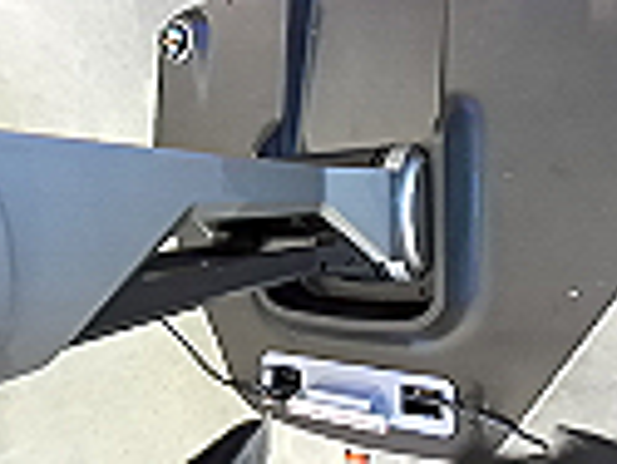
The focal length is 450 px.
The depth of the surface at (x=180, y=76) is 24.7 inches.
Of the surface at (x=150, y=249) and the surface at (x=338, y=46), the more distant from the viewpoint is the surface at (x=338, y=46).
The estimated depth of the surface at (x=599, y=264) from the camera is 13.4 inches.
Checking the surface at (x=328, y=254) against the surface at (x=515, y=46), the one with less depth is the surface at (x=328, y=254).
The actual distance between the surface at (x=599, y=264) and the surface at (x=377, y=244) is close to 7.2 inches.
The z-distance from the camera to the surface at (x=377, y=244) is 13.2 inches.
